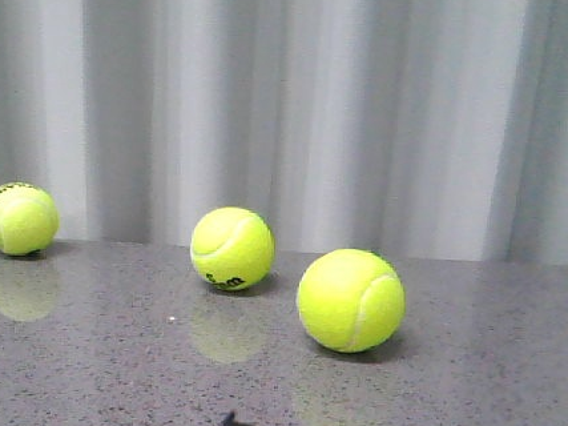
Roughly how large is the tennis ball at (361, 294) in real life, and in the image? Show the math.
Physical size ≈ 6.5 cm
Edges: (302, 321), (398, 279)
Size in pixels = √((398 - 302)² + (321 - 279)²) = 105 px
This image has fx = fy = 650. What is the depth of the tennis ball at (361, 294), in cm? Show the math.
Depth = focal length · physical size / size in pixels = 650 · 6.5 / 105 = 40.2 cm
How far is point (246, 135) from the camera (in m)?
0.646
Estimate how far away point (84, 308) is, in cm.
48.4
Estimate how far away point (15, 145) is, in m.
0.681
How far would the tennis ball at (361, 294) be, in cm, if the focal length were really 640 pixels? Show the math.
Depth = focal length · physical size / size in pixels = 640 · 6.5 / 105 = 39.6 cm
